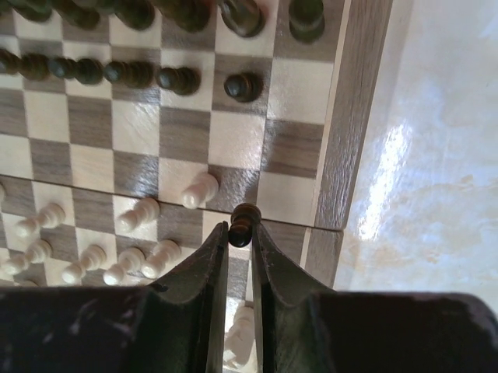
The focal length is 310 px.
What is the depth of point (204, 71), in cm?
16.2
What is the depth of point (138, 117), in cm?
17.7
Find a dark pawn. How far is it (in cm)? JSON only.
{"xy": [182, 81], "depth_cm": 15.0}
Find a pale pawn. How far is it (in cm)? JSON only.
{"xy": [203, 189], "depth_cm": 16.2}
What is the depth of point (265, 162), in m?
0.169
